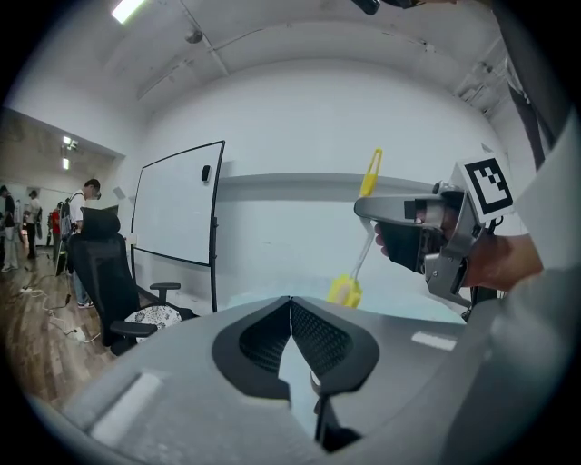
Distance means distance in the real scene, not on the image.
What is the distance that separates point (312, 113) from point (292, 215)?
91.2cm

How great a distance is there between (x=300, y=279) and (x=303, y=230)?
37.5cm

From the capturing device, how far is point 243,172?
1007mm

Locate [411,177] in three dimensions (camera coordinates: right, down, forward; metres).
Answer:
(0.914, -0.394, 0.809)

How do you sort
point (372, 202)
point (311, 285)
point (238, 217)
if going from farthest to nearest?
point (238, 217)
point (311, 285)
point (372, 202)

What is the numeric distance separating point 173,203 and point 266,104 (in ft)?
4.048

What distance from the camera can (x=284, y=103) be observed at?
100.7cm

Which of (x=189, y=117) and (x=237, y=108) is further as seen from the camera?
(x=189, y=117)

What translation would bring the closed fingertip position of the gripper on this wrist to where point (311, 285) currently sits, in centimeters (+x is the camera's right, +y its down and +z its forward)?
(12.0, 30.7, 72.1)

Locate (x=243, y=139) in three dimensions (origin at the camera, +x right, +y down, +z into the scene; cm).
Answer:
(-41.8, -78.6, 103.6)

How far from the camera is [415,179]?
0.804 metres

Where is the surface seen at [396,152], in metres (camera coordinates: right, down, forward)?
(0.820, -0.606, 0.836)

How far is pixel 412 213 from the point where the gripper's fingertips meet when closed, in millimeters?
154

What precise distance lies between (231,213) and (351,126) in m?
1.261

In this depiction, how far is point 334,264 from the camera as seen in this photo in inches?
40.11

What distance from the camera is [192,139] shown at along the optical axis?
1148 millimetres

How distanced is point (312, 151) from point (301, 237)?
0.666 metres

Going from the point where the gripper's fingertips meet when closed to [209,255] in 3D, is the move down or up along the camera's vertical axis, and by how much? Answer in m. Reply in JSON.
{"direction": "down", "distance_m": 0.127}

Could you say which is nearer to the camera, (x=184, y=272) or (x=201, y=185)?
(x=201, y=185)

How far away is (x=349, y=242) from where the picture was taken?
1.011 metres

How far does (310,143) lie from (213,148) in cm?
75.1

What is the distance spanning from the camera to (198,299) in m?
1.183

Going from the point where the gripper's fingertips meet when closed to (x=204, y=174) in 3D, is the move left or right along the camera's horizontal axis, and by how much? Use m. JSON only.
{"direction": "left", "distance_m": 0.634}

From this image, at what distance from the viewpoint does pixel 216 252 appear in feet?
3.852

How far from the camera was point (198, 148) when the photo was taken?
3.026ft

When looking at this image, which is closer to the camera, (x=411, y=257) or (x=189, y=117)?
(x=411, y=257)

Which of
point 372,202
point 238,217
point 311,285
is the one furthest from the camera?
point 238,217
